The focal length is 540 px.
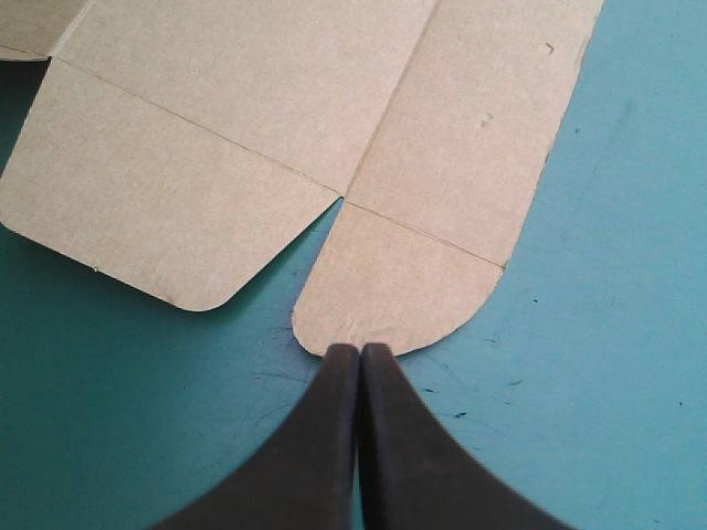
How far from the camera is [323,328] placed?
284 millimetres

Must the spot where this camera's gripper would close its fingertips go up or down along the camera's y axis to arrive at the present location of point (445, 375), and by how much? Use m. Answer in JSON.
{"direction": "down", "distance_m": 0.038}

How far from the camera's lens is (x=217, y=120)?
32.2 centimetres

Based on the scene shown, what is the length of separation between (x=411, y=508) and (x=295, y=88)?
0.297m

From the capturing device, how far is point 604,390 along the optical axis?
281 millimetres

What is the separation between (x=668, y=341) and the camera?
0.949ft

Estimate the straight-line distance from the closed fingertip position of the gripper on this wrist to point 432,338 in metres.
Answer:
0.168

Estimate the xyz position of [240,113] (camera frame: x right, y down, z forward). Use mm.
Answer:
(-66, -75, 324)

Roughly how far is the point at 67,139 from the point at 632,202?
324 mm

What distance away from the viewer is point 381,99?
1.084ft

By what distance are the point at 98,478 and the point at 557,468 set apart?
0.725ft

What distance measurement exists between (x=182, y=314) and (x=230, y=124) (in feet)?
0.372

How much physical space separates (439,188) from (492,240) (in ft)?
0.137

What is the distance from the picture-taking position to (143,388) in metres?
0.277

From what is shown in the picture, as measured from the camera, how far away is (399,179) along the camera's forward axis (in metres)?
0.314

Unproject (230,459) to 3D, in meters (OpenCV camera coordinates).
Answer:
(-0.059, 0.107, 0.267)

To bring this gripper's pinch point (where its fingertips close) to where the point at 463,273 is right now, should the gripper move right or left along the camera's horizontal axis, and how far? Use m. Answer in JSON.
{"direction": "right", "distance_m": 0.059}

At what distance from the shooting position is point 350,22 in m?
0.347

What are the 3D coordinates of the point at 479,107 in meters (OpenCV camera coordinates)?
(0.077, -0.080, 0.330)

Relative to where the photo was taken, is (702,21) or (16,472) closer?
(16,472)

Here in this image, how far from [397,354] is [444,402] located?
3.3 centimetres

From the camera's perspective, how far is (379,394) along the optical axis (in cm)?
9.4

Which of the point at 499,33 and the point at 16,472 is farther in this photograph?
the point at 499,33

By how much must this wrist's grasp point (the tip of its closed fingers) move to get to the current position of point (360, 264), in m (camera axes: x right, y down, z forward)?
(0.003, -0.018, 0.174)
